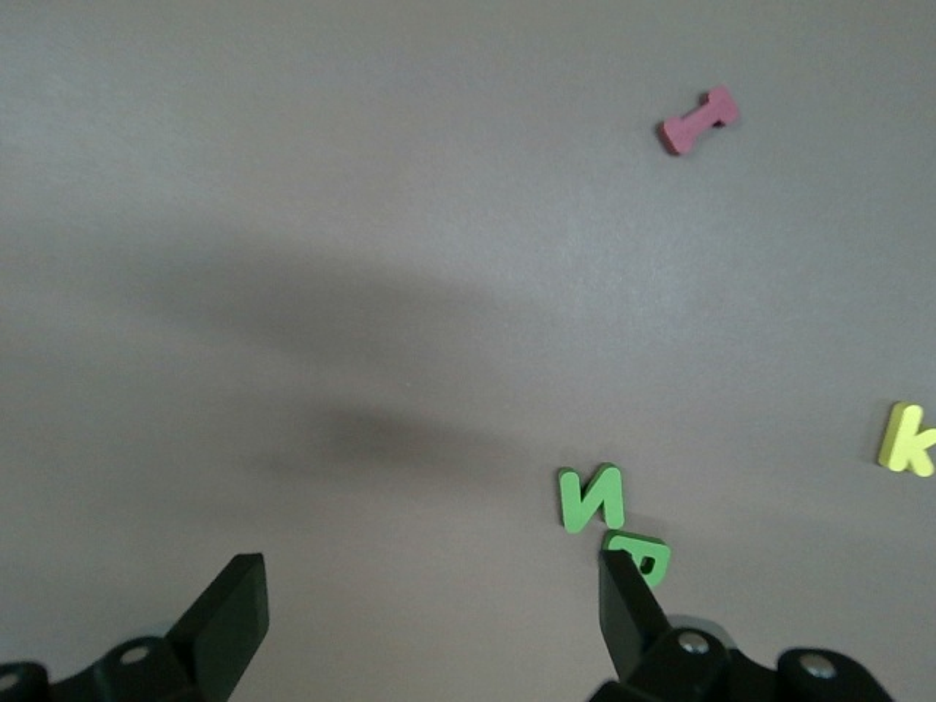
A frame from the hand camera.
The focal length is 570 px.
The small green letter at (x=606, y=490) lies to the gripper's right.
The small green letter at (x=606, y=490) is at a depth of 27.3 cm.
